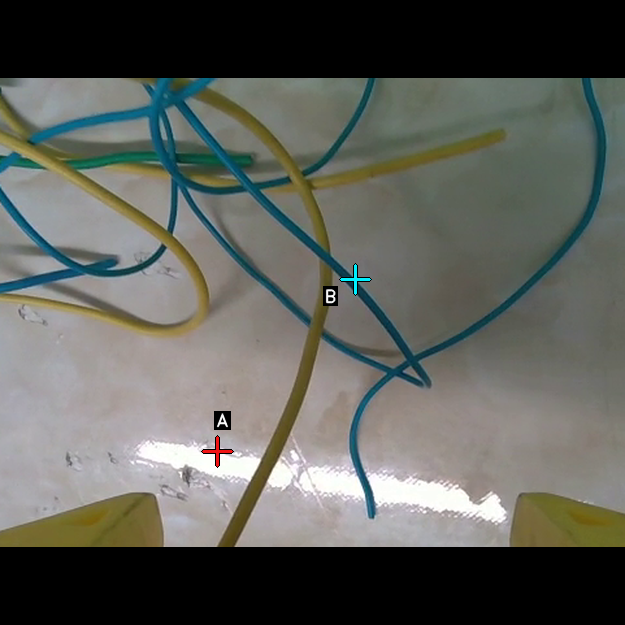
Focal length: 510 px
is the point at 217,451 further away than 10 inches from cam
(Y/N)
N

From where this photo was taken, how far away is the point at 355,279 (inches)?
Approximately 5.9 inches

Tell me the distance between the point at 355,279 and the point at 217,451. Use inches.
Approximately 2.8 inches

